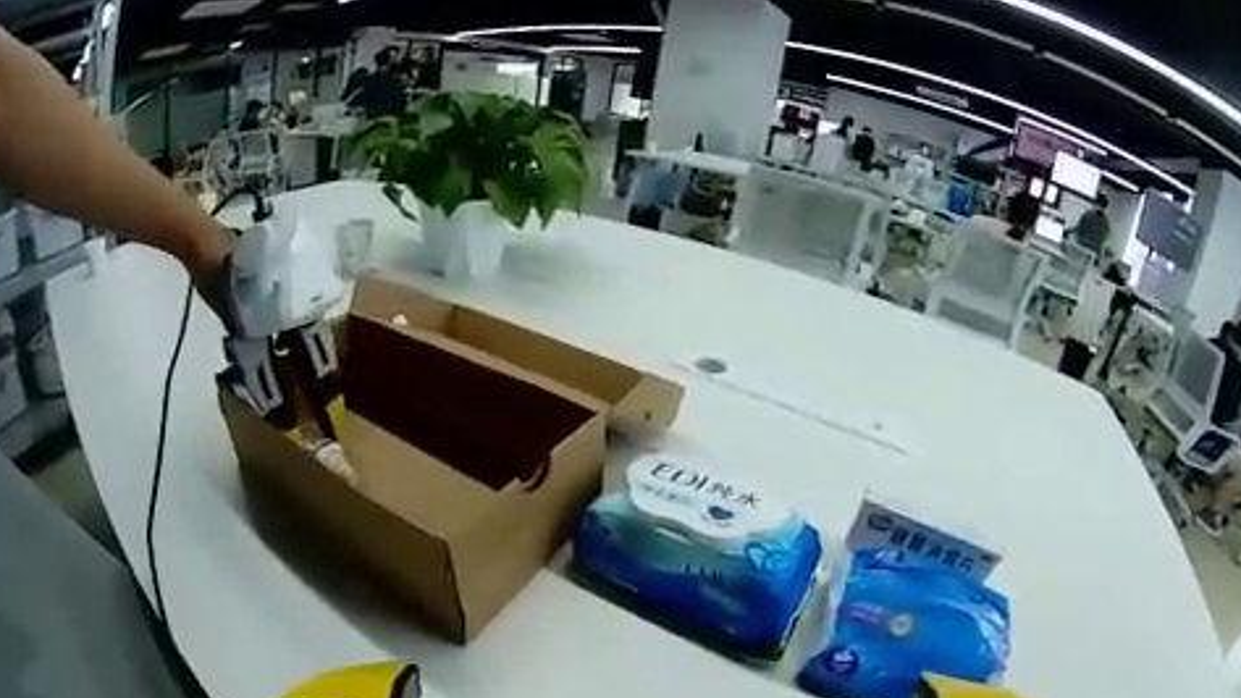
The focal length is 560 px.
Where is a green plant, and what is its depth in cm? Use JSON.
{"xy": [460, 150], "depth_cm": 67.8}
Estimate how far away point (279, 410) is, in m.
0.34
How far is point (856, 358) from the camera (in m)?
0.77
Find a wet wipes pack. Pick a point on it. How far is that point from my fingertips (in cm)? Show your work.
Where the fingertips would meet: at (710, 645), depth ≈ 12.8 cm
Wet wipes pack: at (709, 552), depth ≈ 31.4 cm
Forward = object depth - fingertip depth = 31.4 - 12.8 = 18.6 cm
Right of the fingertips ≈ 1.5 cm
Down from the fingertips ≈ 2.2 cm
Total distance = √(forward² + right² + down²) = √(18.6² + 1.5² + 2.2²) = 18.8 cm
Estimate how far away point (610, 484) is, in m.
0.45
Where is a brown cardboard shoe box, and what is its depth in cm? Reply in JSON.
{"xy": [470, 421], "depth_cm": 42.7}
